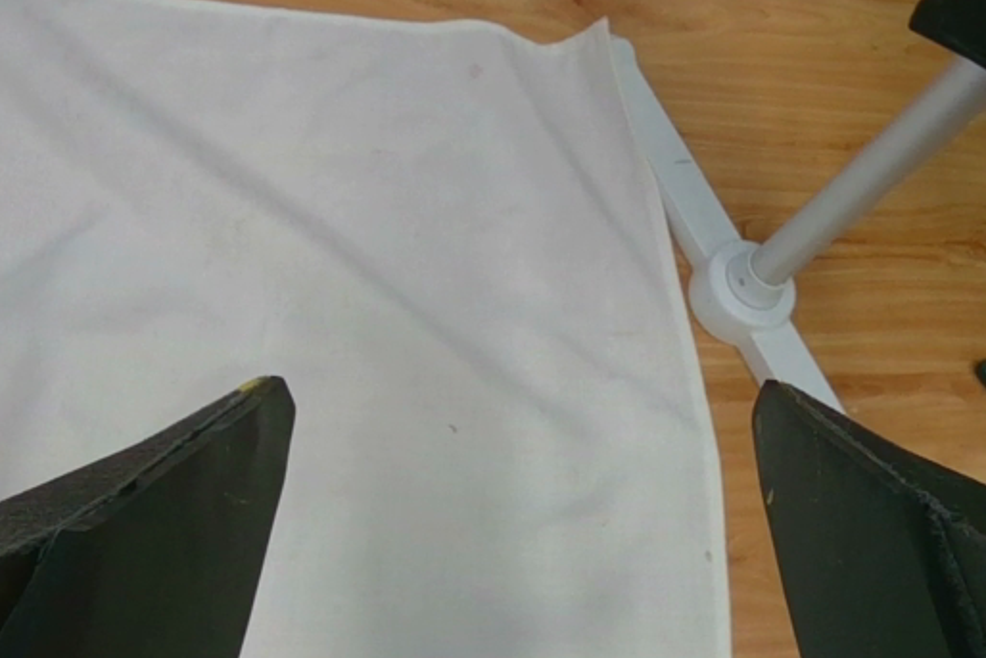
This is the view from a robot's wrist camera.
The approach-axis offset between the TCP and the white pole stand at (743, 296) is 0.225 m.
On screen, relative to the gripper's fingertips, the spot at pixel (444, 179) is higher.
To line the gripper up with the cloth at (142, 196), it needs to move 0.207 m to the left.
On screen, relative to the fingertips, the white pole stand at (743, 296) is higher.
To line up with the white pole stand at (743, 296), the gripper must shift right.
